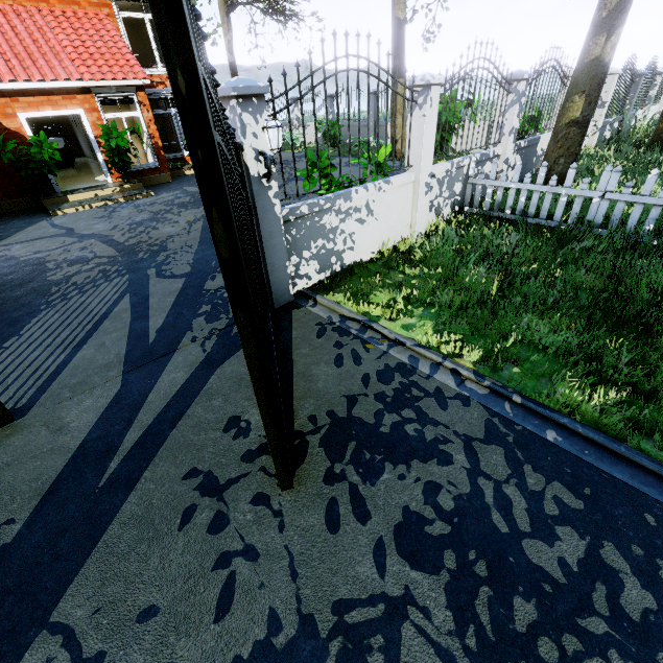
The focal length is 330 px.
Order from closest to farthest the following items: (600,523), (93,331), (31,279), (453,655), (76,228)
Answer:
(453,655) → (600,523) → (93,331) → (31,279) → (76,228)

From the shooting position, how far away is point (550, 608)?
1859mm

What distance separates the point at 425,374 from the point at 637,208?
4841 mm

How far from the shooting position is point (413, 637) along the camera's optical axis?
70.6 inches

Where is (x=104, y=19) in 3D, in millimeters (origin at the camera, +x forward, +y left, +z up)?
(11739, 7934, 10949)

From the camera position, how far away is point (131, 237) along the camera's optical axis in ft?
25.7

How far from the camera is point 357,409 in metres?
3.13

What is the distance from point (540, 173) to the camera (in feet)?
19.7

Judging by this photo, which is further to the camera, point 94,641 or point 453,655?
point 94,641

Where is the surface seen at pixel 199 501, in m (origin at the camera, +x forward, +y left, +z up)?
(2.49, 0.98, -1.27)

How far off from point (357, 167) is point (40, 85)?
10.4 m

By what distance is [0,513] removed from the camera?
2506 mm

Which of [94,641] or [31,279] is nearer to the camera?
[94,641]

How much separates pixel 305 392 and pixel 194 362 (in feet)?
4.67

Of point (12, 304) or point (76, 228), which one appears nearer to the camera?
point (12, 304)

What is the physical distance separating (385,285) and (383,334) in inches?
48.5

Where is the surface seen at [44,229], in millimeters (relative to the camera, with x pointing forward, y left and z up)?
(8894, 7622, 2723)

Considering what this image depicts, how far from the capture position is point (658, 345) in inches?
132

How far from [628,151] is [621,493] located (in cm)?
1235

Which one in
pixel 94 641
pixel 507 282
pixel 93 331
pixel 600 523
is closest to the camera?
pixel 94 641

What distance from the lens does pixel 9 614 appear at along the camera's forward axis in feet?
6.52

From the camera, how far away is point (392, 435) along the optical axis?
2.86 meters

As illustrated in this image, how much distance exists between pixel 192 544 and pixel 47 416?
7.28 ft
